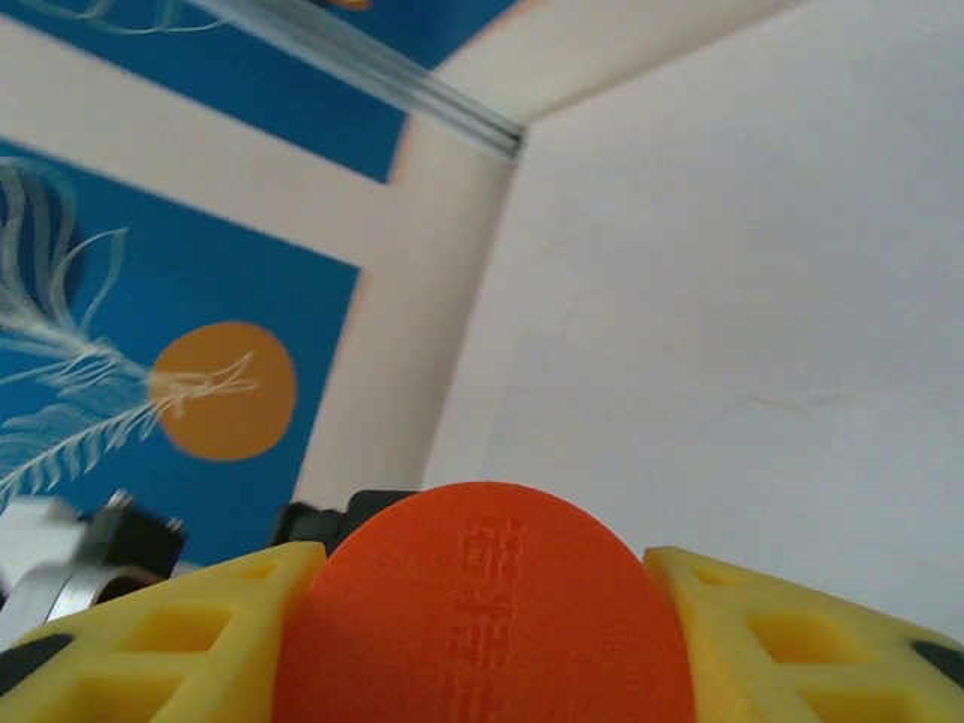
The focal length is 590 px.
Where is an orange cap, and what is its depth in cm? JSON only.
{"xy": [479, 603], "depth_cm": 7.3}
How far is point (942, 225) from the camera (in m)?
0.30
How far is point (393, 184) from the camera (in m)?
0.75
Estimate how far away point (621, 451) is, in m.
0.45
